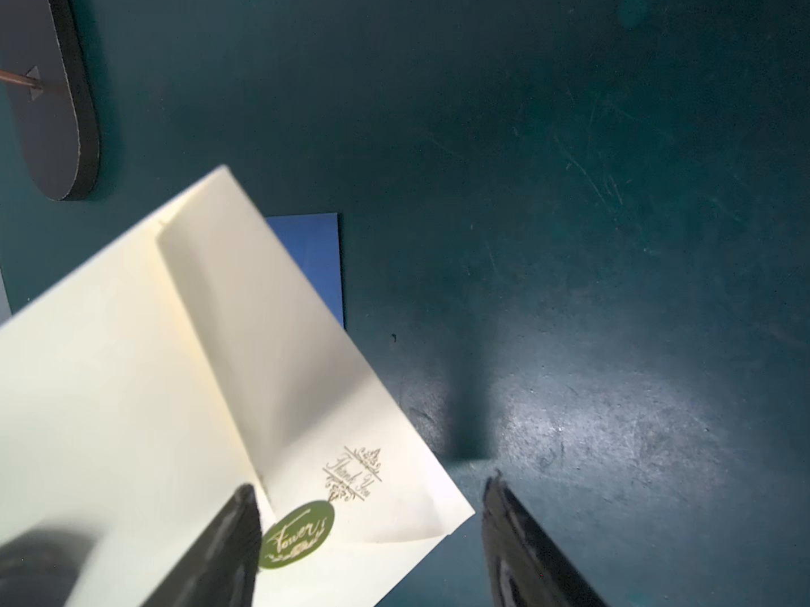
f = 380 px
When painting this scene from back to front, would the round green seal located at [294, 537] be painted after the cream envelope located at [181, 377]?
no
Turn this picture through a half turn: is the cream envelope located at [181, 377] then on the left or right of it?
right
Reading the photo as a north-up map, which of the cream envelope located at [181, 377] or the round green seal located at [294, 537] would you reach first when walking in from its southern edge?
the round green seal
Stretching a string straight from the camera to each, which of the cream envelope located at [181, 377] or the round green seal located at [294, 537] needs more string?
the round green seal
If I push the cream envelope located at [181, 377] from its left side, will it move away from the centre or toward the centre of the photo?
toward the centre
